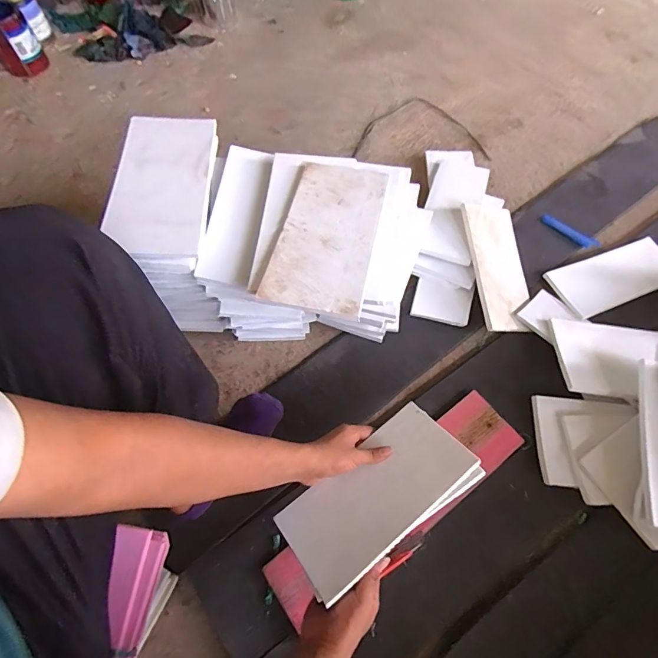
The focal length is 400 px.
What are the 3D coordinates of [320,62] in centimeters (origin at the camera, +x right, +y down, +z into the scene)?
(-2.4, -74.4, 112.7)

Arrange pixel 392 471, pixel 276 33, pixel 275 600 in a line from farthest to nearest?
pixel 276 33, pixel 275 600, pixel 392 471

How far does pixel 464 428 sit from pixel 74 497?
617 millimetres

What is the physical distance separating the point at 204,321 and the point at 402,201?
0.429 meters

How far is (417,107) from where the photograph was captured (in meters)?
1.091

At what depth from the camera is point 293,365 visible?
2.661 feet

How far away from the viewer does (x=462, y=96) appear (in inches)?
43.56

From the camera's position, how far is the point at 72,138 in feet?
3.334

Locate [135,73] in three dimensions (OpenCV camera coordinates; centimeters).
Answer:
(-53.1, -69.8, 110.5)

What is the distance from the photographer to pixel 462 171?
95.0 centimetres

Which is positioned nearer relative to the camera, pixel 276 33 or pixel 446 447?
pixel 446 447

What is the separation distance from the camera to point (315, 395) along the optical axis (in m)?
0.741

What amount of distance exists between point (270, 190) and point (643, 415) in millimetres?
722

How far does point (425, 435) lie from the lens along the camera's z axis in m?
0.599

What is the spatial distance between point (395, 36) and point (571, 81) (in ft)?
1.705

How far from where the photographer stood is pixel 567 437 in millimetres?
701

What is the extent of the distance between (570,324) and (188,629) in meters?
0.854

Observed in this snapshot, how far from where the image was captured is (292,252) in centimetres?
59.1

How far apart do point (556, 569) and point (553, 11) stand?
4.967 ft

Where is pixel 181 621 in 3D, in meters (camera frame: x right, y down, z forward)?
(-0.230, 0.458, 0.632)

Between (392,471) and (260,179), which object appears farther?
(260,179)

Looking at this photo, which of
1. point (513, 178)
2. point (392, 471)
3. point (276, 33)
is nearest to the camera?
point (392, 471)
